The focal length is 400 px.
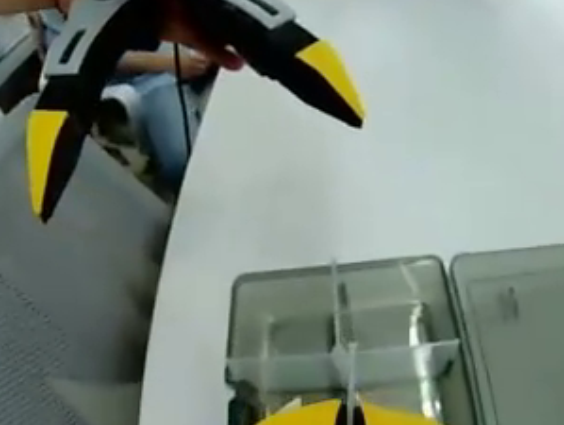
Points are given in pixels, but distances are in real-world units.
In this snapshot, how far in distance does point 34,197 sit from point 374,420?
0.489ft

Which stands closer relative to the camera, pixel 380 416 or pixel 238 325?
pixel 380 416

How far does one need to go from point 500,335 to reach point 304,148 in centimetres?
23.0

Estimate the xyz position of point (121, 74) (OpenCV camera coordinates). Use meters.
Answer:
(-0.473, -0.391, 1.041)

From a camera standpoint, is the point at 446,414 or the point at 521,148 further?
the point at 521,148

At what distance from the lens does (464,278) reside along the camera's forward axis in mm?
199

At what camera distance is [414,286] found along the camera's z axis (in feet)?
0.688

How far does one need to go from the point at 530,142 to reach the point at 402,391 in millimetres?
243

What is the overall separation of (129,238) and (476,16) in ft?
1.738

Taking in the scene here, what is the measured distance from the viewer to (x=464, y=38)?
0.436m

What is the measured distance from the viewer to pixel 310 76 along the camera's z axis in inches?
7.37

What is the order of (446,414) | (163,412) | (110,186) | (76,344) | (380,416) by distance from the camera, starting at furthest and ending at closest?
(110,186) > (76,344) > (163,412) > (446,414) > (380,416)

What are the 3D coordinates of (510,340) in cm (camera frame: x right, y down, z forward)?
(11.6, 6.7, 17.5)

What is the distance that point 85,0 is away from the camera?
183mm

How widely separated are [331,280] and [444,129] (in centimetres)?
19.8

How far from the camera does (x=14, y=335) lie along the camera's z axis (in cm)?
21.7

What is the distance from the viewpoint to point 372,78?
40.6 cm

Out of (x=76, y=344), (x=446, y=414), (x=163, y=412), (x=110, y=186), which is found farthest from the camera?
(x=110, y=186)

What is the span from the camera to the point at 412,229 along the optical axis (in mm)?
268

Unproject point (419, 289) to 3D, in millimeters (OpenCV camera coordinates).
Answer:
(76, 44, 211)

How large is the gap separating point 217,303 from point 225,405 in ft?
0.236

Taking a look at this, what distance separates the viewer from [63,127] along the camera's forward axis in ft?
0.502
